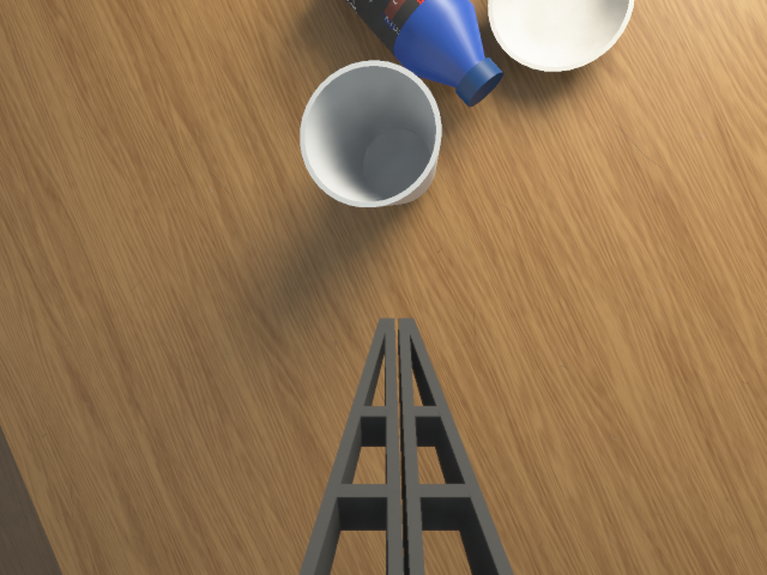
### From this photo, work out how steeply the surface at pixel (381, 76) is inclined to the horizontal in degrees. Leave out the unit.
82

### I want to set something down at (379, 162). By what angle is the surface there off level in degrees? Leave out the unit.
0

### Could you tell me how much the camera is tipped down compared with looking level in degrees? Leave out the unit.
79

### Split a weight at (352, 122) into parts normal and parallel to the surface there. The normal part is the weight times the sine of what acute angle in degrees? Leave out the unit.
7

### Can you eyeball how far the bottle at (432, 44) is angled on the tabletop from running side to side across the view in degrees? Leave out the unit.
49

